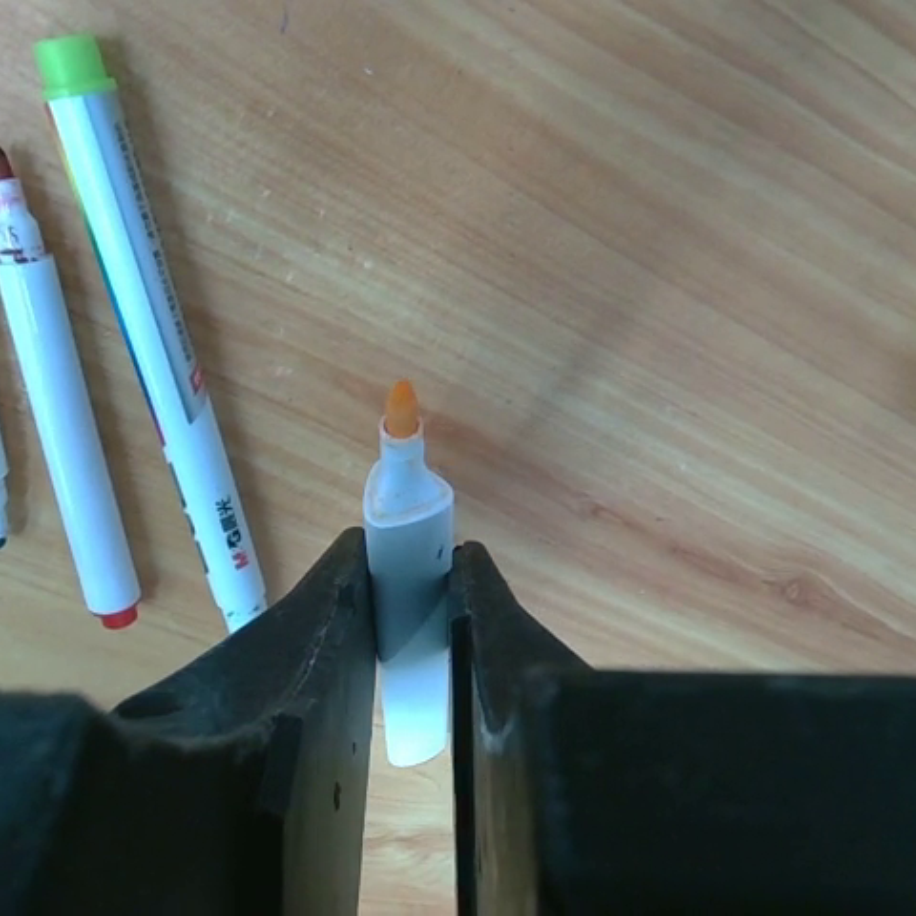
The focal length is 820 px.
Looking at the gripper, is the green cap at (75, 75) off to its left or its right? left
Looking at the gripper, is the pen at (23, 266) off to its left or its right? left
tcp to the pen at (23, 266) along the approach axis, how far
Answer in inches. about 0.9 inches
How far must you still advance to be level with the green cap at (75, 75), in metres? about 0.034 metres
